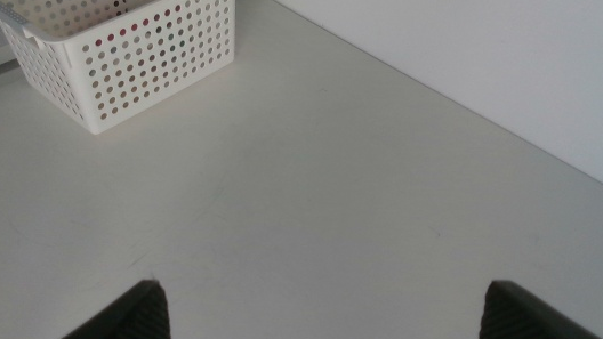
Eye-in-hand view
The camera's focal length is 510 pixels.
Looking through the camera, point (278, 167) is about 0.612 m away.
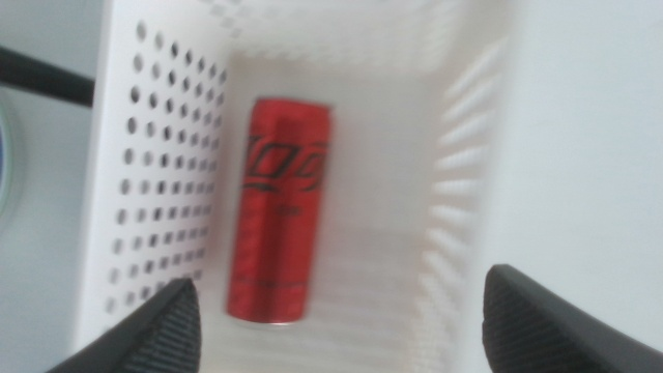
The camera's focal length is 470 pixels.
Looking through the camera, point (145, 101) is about 0.235 m away.
